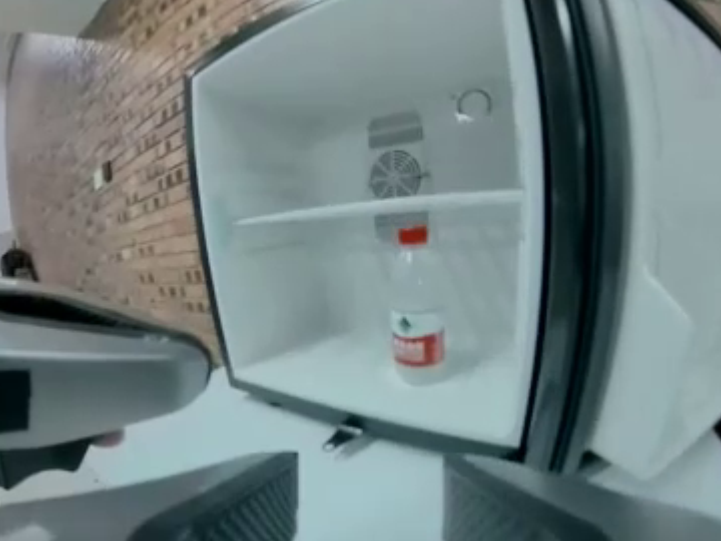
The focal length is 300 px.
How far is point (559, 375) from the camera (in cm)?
18.0
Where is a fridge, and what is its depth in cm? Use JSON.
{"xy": [565, 67], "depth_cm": 12.7}
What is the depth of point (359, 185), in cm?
46.3
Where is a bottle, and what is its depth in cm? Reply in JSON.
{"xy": [417, 341], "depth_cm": 32.4}
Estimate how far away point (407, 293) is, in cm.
31.8
